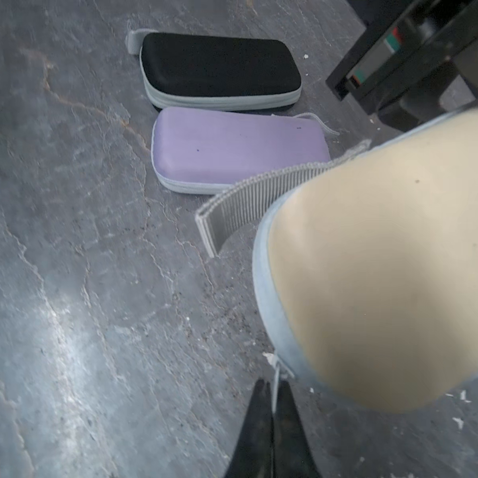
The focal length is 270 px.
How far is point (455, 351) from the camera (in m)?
0.080
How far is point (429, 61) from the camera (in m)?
0.093
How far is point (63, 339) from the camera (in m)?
0.199
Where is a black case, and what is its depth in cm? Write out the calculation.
Position in the image: (218, 65)
Edges: (140, 69), (301, 79)
Apparent size = √((301 - 140)² + (79 - 69)²) = 161 px
Physical size ≈ 17.0 cm
Distance from the camera = focal length · physical size / apparent size = 270 · 17.0 / 161 = 28.5 cm
